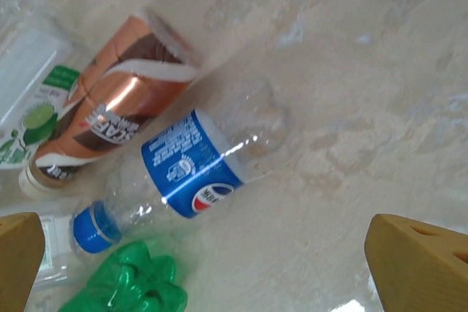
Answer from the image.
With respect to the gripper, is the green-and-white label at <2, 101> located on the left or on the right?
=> left
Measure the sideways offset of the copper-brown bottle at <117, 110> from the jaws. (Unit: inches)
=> 2.1 to the left
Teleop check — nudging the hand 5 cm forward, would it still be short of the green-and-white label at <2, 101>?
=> Yes.
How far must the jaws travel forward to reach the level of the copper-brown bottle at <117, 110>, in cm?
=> 11.1
